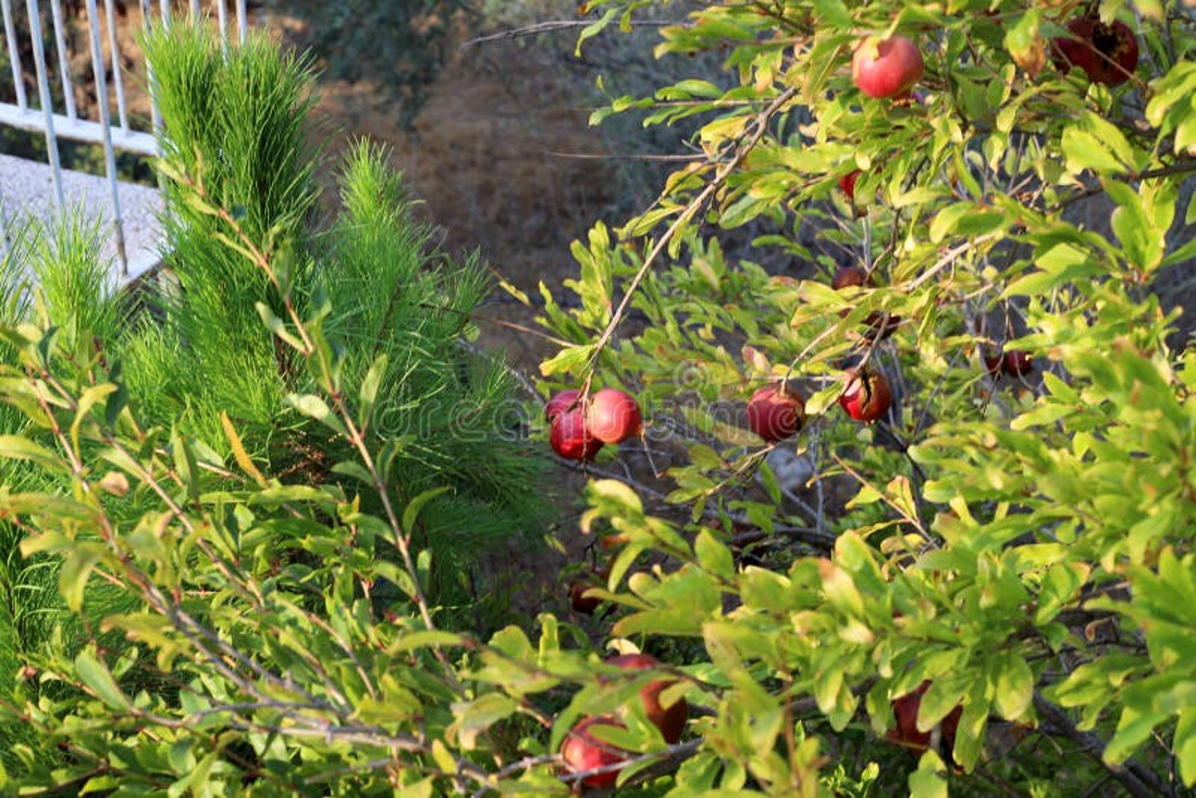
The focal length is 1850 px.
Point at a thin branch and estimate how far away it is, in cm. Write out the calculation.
Location: (561, 26)
Edge pixels: (462, 47), (683, 23)
Apparent size = √((683 − 462)² + (47 − 23)²) = 222 px
Real size ≈ 24.5 cm
Distance from the camera = focal length × real size / apparent size = 1850 × 24.5 / 222 = 204.2 cm
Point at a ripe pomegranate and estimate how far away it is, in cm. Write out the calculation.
Location: (654, 697)
Edge pixels: (628, 655), (680, 737)
Apparent size = √((680 − 628)² + (737 − 655)²) = 97 px
Real size ≈ 9.1 cm
Distance from the camera = focal length × real size / apparent size = 1850 × 9.1 / 97 = 173.6 cm
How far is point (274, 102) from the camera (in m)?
2.19
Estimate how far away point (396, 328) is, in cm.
221.0
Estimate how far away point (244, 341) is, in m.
2.16
